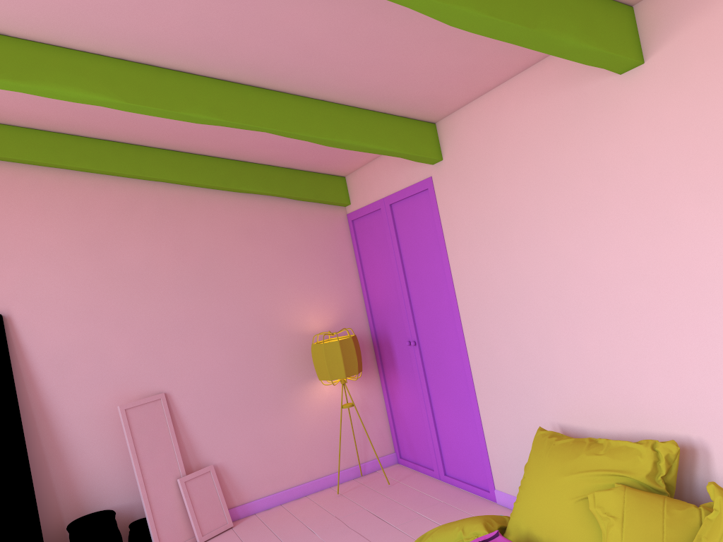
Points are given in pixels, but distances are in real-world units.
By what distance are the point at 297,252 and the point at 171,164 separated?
1419 mm

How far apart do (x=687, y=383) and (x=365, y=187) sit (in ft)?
11.4

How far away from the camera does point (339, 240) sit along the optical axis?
629 cm

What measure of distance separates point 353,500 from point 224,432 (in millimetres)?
1303

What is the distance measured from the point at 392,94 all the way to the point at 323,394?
310 centimetres

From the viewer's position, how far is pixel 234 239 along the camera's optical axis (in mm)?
5854

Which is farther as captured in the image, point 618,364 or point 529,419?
point 529,419

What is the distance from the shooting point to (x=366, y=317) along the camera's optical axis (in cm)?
634

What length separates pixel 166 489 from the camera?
525 centimetres

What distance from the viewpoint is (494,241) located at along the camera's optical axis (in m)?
4.28

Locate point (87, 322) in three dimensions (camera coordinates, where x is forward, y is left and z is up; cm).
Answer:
(528, 231, -37)

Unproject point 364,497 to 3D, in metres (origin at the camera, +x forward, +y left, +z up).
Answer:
(5.54, -0.03, -1.95)

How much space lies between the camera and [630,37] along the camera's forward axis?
9.73 ft

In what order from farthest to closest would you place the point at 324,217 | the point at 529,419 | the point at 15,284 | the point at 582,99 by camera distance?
1. the point at 324,217
2. the point at 15,284
3. the point at 529,419
4. the point at 582,99

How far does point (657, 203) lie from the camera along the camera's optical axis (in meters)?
3.07

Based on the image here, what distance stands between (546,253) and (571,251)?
213mm

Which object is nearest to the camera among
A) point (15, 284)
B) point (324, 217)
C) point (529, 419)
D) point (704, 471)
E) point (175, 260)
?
point (704, 471)

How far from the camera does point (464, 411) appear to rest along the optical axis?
5058 mm

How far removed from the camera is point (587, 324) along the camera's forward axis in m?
3.64

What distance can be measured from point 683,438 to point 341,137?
2.77 m

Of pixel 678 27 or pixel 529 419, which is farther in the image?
pixel 529 419

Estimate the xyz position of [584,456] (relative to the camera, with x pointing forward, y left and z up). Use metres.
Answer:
(3.33, -1.19, -0.95)

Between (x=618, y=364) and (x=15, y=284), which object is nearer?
(x=618, y=364)
